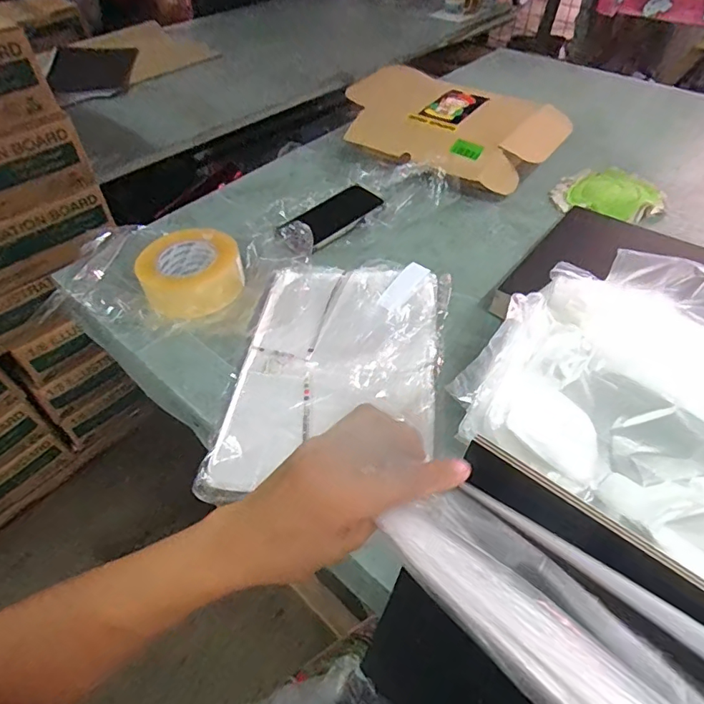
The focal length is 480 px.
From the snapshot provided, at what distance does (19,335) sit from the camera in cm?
115.2

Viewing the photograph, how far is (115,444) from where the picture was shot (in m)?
1.540

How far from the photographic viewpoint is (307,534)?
0.809 ft

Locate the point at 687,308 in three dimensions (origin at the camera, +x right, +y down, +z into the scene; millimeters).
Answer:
(291, -38, 420)

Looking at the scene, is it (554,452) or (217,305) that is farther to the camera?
(217,305)

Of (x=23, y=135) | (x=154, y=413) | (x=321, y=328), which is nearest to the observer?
(x=321, y=328)

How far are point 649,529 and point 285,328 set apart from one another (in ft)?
1.375

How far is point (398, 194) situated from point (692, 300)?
1.507 feet

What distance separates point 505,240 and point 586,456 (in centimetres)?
38.6

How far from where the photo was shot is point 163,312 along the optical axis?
2.114 feet

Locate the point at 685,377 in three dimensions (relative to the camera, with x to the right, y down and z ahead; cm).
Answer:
(27.3, 2.1, 39.5)

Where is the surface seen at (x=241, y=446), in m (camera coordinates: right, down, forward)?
(-0.113, 0.097, 0.496)

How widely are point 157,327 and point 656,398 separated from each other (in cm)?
56.3

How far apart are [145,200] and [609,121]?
3.877ft

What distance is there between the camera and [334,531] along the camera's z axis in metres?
0.243

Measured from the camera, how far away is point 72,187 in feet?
3.396

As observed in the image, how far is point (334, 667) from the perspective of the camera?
1.569 feet

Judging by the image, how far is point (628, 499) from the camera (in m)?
0.416

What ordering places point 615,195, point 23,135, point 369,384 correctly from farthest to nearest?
point 23,135 > point 615,195 > point 369,384

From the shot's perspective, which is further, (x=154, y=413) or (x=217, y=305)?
(x=154, y=413)

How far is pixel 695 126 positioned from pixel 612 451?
3.019ft

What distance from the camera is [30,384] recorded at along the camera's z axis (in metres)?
1.224

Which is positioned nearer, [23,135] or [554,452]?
[554,452]
